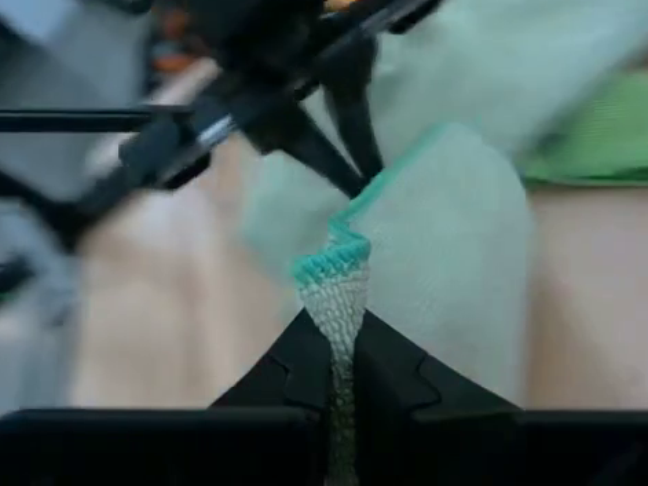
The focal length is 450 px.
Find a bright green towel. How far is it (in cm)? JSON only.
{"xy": [633, 141], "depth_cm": 21.7}
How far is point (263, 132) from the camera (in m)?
0.203
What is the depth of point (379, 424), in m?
0.070
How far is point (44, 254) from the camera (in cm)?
53.2
